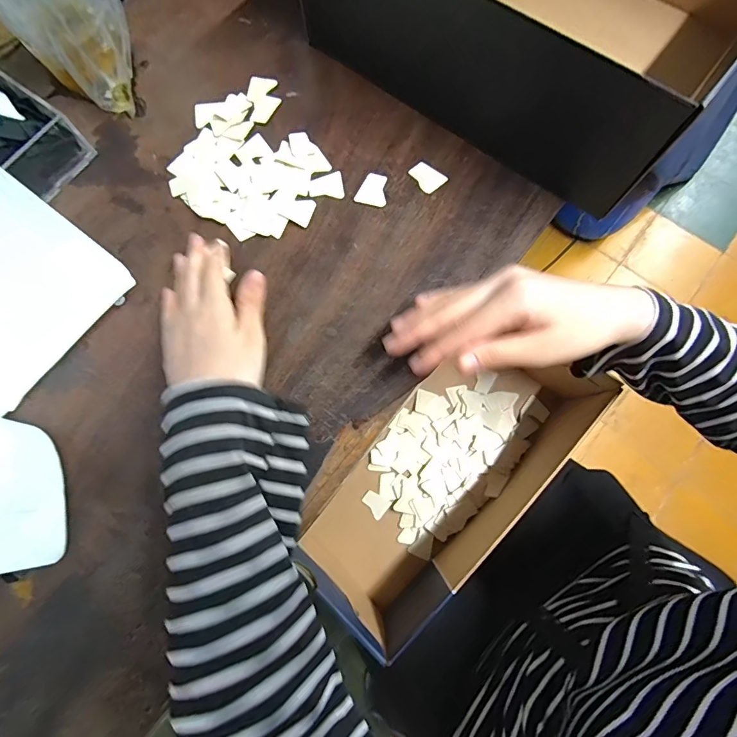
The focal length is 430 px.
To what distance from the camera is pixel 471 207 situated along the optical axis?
0.366 m

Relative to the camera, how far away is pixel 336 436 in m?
0.323

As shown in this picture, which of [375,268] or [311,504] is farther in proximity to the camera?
[375,268]

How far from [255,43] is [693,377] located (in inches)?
19.23

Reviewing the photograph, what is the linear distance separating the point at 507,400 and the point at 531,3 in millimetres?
417

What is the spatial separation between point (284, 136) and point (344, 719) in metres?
0.463

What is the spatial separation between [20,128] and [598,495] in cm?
68.1

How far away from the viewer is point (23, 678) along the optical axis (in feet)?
0.933

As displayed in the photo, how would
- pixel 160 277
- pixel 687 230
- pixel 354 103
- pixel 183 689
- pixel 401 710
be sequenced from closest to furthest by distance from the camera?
pixel 183 689 → pixel 160 277 → pixel 354 103 → pixel 401 710 → pixel 687 230

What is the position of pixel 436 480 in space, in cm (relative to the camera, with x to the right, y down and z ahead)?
(7.7, 12.7, 48.2)

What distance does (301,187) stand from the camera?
370 mm

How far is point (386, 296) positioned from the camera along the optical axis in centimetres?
34.7

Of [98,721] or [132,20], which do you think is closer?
[98,721]

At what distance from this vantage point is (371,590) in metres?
0.467

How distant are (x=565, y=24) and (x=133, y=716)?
700mm

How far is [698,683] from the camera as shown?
0.261m

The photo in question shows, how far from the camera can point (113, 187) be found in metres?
0.381

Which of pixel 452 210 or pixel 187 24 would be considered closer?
pixel 452 210

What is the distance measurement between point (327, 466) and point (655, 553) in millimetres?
366

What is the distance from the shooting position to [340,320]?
34.2cm

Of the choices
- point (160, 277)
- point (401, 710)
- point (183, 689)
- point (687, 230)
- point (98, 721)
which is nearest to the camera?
point (183, 689)

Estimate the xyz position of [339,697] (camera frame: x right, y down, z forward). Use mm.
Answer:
(-20, 231, 299)

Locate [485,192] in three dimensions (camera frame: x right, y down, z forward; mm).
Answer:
(101, -153, 370)
